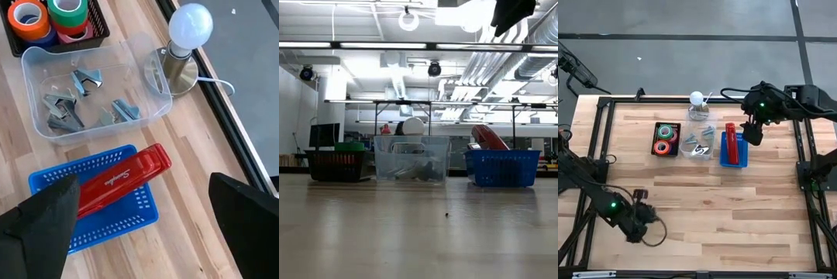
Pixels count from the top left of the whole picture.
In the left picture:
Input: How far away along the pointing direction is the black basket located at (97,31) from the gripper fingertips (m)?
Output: About 0.384 m.
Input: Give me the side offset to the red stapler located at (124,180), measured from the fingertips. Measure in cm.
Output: Left by 1.3 cm.
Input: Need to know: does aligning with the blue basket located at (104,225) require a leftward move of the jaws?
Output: Yep.
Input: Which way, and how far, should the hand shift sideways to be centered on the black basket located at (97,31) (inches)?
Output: Left by 2.4 in.
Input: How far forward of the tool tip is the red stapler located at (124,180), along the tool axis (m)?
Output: About 0.169 m.
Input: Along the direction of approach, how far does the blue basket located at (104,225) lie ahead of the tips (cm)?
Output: About 21.0 cm.
